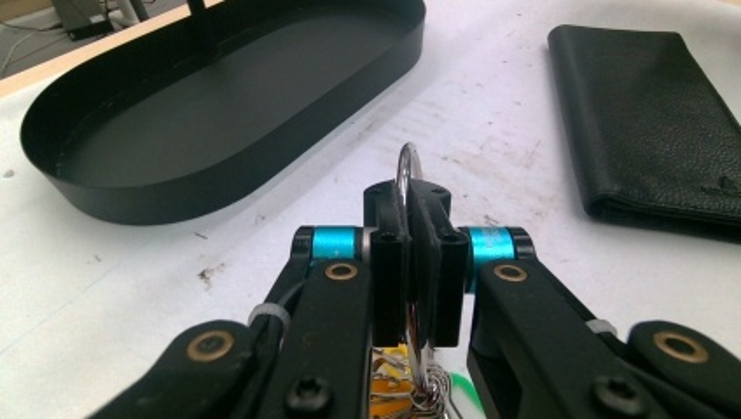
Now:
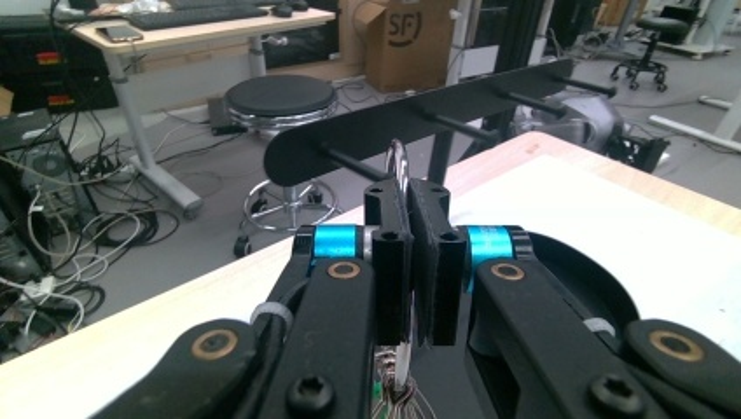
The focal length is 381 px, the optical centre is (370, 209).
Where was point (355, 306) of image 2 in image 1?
on the gripper
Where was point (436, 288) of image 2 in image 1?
on the gripper
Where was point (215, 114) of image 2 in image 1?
[67, 15]
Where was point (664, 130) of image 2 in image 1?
out of view
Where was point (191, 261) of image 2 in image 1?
hidden
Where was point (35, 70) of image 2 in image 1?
out of view
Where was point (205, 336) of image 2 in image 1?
on the gripper
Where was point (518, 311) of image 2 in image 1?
on the gripper
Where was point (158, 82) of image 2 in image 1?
out of view
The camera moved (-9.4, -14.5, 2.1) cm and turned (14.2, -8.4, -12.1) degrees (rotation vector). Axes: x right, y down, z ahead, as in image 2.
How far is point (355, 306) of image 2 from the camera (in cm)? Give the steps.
Match in image 1: it moves with the camera, so can't triangulate
Estimated depth ≈ 6.5 cm
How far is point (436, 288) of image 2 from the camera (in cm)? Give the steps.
Match in image 1: it moves with the camera, so can't triangulate
Estimated depth ≈ 8.3 cm
